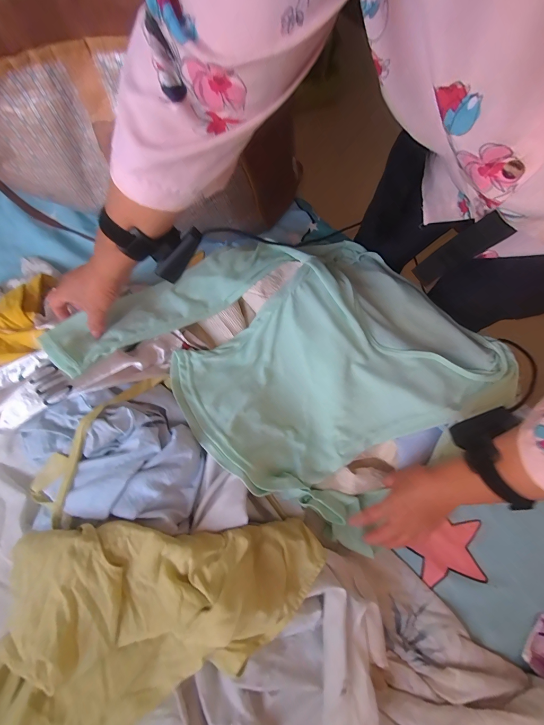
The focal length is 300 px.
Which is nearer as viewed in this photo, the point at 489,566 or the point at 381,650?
the point at 381,650

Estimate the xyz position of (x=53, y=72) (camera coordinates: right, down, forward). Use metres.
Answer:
(-0.231, -0.308, 0.321)

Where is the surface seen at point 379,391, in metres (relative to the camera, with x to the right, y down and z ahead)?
(0.172, 0.046, 0.482)

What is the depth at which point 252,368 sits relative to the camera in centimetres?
49.2

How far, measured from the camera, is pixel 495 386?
0.462 m

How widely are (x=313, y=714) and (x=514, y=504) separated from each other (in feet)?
1.200

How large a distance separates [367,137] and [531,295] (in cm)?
47.7

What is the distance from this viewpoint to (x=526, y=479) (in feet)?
0.976

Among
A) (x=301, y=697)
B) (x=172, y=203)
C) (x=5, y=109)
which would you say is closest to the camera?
(x=172, y=203)

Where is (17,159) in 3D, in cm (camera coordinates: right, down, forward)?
(-33.7, -26.8, 40.1)

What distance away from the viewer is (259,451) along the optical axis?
44.0 cm

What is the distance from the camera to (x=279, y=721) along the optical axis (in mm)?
380

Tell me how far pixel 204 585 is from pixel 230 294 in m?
0.398

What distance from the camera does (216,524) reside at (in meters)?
0.396

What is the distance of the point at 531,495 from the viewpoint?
11.93 inches

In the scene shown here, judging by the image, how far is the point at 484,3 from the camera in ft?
0.493

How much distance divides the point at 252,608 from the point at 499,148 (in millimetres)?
466

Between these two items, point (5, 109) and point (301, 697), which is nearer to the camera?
point (5, 109)

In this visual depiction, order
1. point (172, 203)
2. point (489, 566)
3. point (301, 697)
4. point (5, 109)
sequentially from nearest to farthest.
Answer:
point (172, 203) → point (5, 109) → point (301, 697) → point (489, 566)

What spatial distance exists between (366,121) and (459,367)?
56.4cm

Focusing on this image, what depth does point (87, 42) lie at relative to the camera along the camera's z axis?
306 mm

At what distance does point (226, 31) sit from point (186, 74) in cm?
4.2

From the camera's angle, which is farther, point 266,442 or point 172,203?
point 266,442
